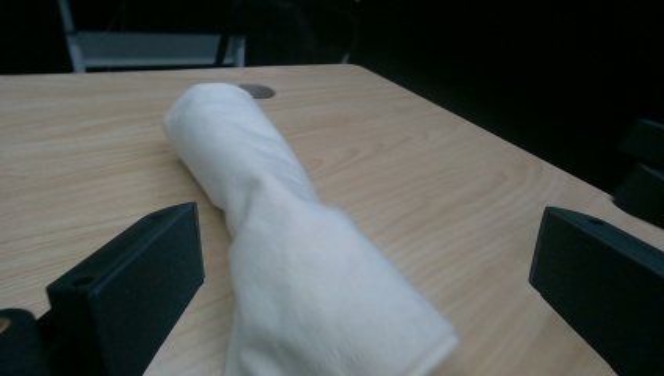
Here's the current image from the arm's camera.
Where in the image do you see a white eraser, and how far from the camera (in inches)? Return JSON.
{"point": null, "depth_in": null}
